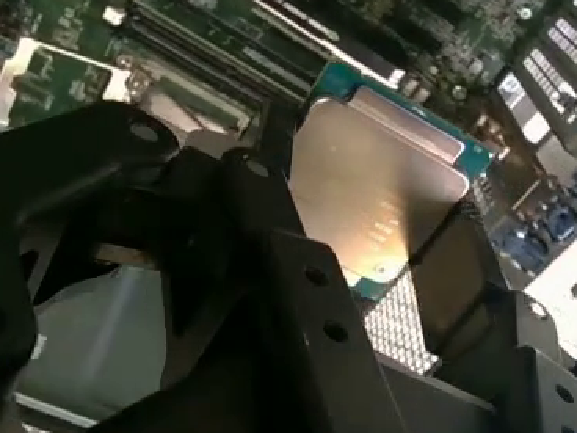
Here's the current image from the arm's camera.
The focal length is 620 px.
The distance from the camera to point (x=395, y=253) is 6.1 in.
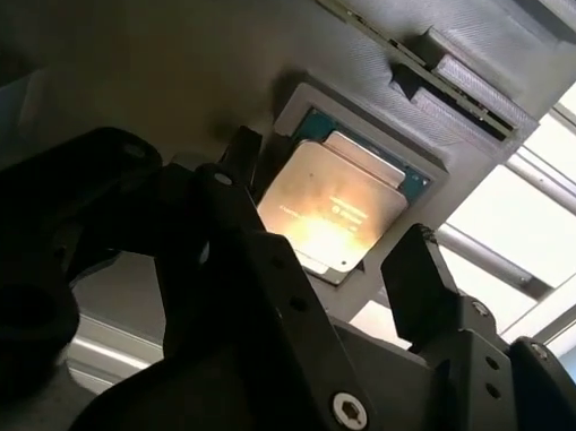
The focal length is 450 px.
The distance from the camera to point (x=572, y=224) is 6.8 in.
